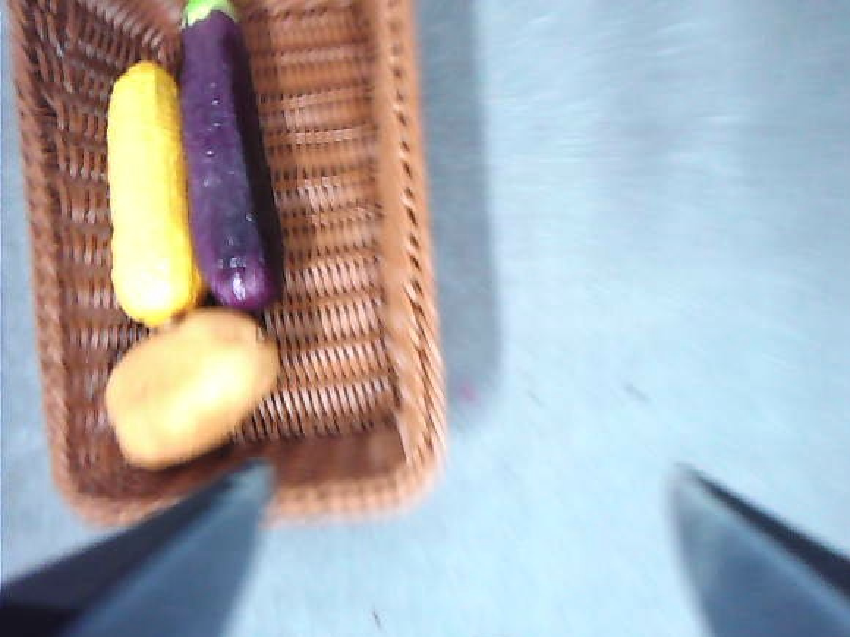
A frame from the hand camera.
Operator: With x growing to the right, is centre_x minus the yellow corn cob's x greater than zero?
Robot: yes
Operator: Which way should the yellow corn cob slide to get farther from the centre of the photo, left or right?
Robot: left
Operator: To close the horizontal gap between the tan potato and the gripper by moving only the gripper, should it be shifted right or left?
Robot: left
Operator: Is the right half of the image free of the tan potato?
Robot: yes
Operator: Where should a robot be, left or right of the purple eggplant, to push it away from the side edge of the picture it's nearest?
Robot: left
Operator: Trimming the image from the bottom edge upward, which of the tan potato or the purple eggplant stays visible longer?
Robot: the purple eggplant
